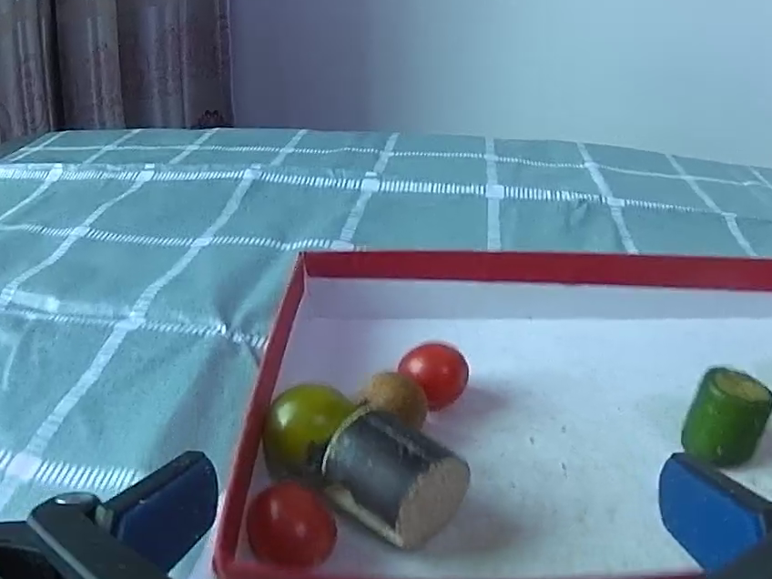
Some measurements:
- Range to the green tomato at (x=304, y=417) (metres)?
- 0.210 metres
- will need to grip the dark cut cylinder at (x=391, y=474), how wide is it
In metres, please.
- 0.044 metres
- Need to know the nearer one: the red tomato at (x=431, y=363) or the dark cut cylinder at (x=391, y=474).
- the dark cut cylinder
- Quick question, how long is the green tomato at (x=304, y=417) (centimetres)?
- 3.4 centimetres
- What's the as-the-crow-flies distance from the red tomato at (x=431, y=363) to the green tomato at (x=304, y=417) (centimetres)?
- 6.3 centimetres
